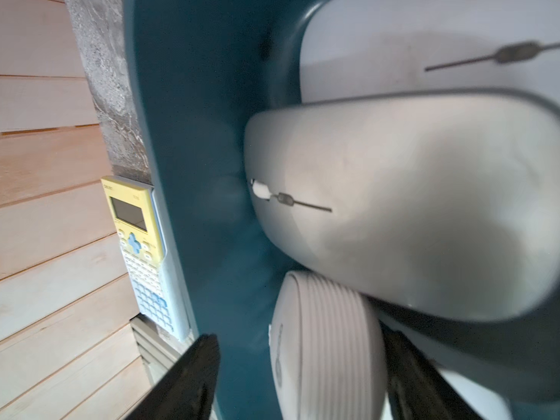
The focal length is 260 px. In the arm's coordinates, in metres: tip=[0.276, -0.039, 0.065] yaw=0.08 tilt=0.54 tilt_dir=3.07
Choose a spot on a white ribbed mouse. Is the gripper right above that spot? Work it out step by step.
White ribbed mouse: at (325, 343)
Spot straight below the gripper: (300, 341)
Gap right in the image: about 0.011 m
Gap up in the image: about 0.008 m
Image right, in the arm's axes = (cos(yaw), sin(yaw)) = (cos(0.08), sin(0.08)) = (0.997, 0.080)
Image up, in the arm's axes = (-sin(yaw), cos(yaw)) = (-0.080, 0.997)
Move = gap right * image right + gap up * image up = 0.011 * (0.997, 0.080) + 0.008 * (-0.080, 0.997) = (0.010, 0.009) m
Target = tip + move = (0.276, -0.039) + (0.010, 0.009) = (0.286, -0.030) m
Length of the move = sqrt(0.010^2 + 0.009^2) = 0.013 m
Lined up (within 0.02 m)? 0.013 < 0.02, so yes
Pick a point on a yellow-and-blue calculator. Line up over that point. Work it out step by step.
Yellow-and-blue calculator: at (139, 247)
Spot straight below the gripper: (300, 341)
Gap right in the image: about -0.207 m
Gap up in the image: about -0.054 m (measured in the arm's xy plane; from this camera angle, the point appears above the landing spot)
Image right, in the arm's axes = (cos(yaw), sin(yaw)) = (cos(0.08), sin(0.08)) = (0.997, 0.080)
Image up, in the arm's axes = (-sin(yaw), cos(yaw)) = (-0.080, 0.997)
Move = gap right * image right + gap up * image up = -0.207 * (0.997, 0.080) + (-0.054) * (-0.080, 0.997) = (-0.202, -0.070) m
Target = tip + move = (0.276, -0.039) + (-0.202, -0.070) = (0.074, -0.109) m
Length of the move = sqrt((-0.202)^2 + (-0.070)^2) = 0.214 m
Lined up before moving (within 0.02 m)? 0.214 >= 0.02, so no
